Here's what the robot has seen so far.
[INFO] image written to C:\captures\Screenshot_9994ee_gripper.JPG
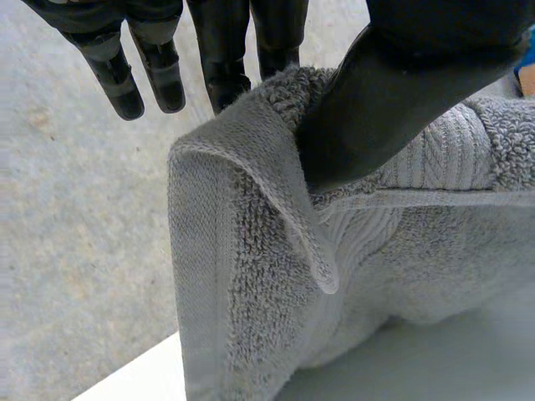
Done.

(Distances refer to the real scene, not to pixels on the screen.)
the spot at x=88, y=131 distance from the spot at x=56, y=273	0.227 m
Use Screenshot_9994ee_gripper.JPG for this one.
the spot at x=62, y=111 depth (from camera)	0.508 m
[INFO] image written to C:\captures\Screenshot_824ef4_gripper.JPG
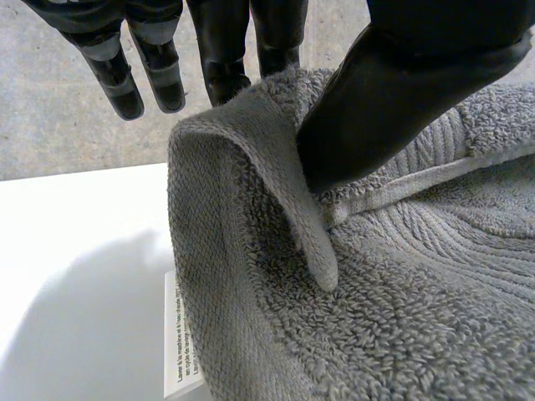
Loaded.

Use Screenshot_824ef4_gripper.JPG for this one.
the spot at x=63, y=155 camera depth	0.459 m
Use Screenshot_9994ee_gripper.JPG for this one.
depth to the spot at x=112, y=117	0.543 m
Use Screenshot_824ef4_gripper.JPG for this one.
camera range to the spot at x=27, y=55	0.415 m
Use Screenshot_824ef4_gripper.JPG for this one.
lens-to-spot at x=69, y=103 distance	0.444 m
